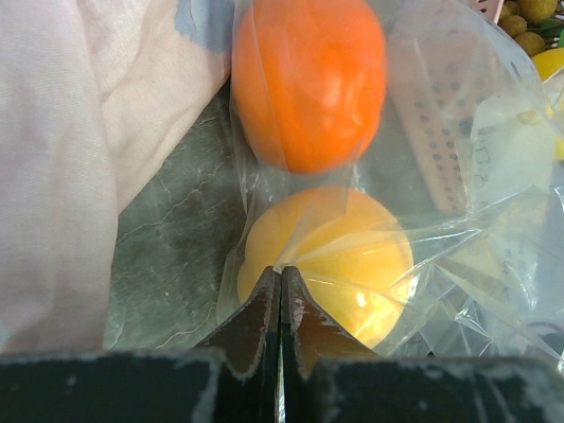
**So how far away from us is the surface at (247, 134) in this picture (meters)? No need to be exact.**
0.19

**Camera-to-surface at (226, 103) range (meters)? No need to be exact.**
0.20

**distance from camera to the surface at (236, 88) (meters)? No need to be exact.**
0.18

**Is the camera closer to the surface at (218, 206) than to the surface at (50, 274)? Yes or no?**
no

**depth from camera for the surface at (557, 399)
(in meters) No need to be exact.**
0.03

